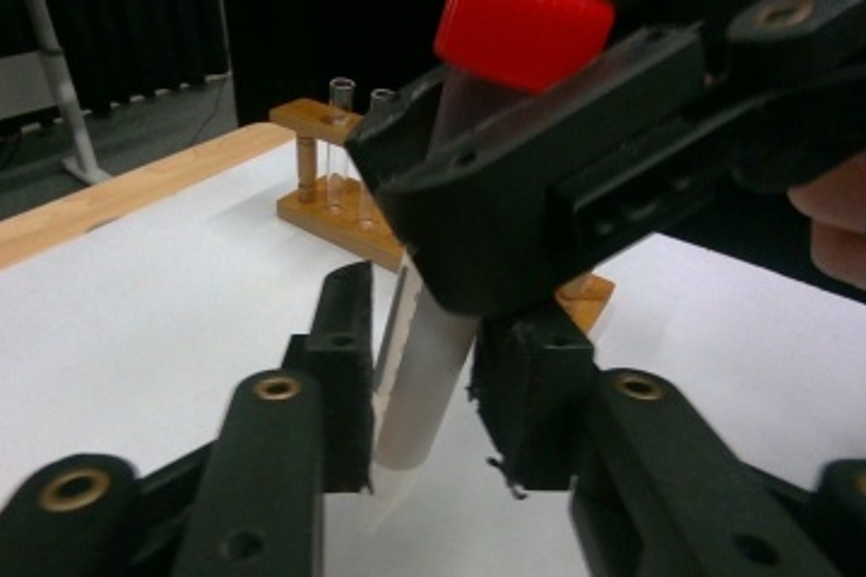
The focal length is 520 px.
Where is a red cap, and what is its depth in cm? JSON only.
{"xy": [520, 42], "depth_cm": 6.7}
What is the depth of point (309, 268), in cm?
36.0
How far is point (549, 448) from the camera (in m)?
0.075
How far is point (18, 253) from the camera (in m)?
0.387
